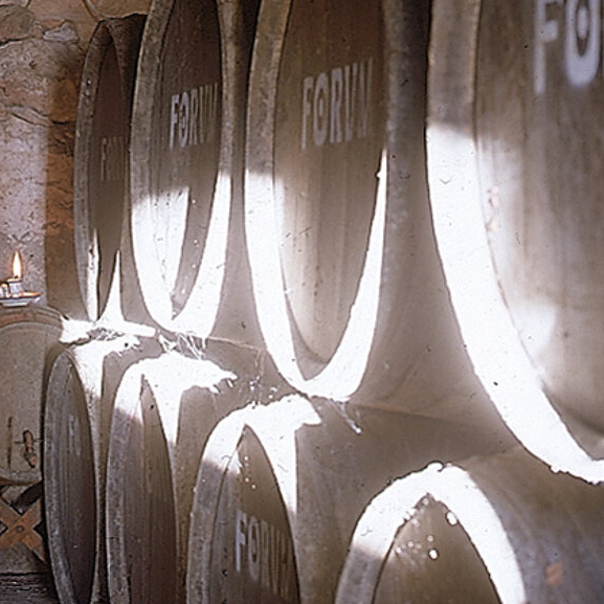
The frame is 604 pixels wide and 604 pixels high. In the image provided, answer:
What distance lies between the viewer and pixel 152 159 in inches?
137

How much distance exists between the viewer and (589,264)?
1368mm

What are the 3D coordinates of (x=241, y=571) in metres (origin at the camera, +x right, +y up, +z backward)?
(-0.11, -0.49, -2.50)

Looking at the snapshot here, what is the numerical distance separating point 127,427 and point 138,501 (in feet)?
0.64

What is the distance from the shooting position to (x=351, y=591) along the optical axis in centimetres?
182

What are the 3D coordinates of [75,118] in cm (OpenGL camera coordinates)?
(-84, 68, -504)

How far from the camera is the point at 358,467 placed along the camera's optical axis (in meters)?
2.11

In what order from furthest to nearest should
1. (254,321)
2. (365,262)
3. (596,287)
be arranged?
(254,321) > (365,262) > (596,287)

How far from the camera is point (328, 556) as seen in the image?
2072mm

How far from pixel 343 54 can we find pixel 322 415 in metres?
0.57

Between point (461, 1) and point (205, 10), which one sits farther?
point (205, 10)

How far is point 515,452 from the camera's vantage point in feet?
5.19

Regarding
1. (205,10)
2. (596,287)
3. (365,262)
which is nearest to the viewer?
(596,287)

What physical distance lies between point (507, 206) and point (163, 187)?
1911 mm

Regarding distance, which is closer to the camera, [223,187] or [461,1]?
[461,1]

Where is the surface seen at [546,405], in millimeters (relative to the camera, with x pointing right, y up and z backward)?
(237, -100, -1358)

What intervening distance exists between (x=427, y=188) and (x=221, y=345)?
129 cm

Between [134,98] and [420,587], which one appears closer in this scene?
[420,587]

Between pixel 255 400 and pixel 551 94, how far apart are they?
1209mm

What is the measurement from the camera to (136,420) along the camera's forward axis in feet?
11.2

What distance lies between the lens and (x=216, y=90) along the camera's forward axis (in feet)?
9.78

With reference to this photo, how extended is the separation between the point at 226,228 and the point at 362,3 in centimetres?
67

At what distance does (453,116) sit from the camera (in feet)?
5.28
